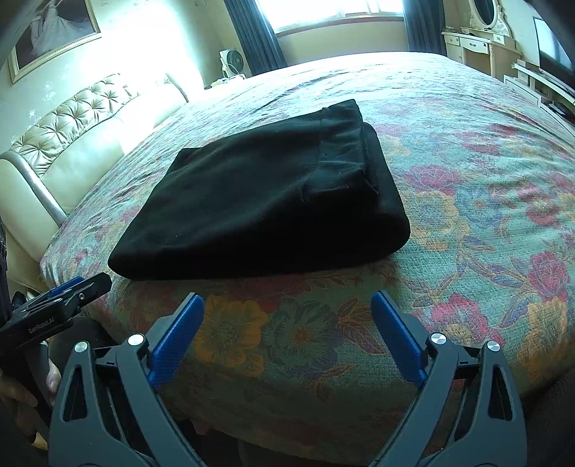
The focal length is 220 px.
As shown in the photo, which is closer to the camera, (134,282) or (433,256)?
(433,256)

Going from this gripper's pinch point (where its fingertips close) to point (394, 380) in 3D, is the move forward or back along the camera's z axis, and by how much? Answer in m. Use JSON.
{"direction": "back", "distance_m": 0.031}

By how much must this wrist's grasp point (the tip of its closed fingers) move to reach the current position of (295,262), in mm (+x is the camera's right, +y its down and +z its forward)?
(4, -11, 38)

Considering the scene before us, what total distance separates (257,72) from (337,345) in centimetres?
314.4

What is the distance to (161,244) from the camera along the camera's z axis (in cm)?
18.4

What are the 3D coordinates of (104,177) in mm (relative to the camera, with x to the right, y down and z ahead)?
(-946, -265, 805)

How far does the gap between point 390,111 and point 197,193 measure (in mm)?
378

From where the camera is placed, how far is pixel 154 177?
0.478m

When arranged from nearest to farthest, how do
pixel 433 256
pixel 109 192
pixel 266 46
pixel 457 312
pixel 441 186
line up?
pixel 457 312
pixel 433 256
pixel 441 186
pixel 109 192
pixel 266 46

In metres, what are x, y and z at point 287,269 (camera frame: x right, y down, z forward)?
(-0.001, 0.032, 0.173)

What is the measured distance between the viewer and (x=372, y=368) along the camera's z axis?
109mm

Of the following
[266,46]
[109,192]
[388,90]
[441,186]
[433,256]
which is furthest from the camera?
[266,46]

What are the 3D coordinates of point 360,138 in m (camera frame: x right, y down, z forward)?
(0.064, -0.081, 0.178)

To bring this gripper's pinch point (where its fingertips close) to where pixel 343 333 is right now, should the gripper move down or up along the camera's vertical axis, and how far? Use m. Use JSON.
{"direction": "down", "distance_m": 0.032}

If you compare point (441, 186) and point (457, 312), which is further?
point (441, 186)

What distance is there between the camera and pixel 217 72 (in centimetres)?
194.6

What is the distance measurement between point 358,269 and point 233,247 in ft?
0.316

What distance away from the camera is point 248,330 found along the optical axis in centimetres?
15.5

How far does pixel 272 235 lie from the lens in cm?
15.6

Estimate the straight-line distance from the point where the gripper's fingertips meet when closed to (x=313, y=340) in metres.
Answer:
0.042

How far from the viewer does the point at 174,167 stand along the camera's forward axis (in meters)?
0.312

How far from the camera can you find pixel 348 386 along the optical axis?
10.7 centimetres

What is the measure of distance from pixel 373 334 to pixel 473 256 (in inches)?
4.14

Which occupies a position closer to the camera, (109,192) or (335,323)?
(335,323)

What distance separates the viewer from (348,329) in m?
0.132

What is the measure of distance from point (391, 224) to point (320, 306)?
0.077 meters

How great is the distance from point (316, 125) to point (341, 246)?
0.441 feet
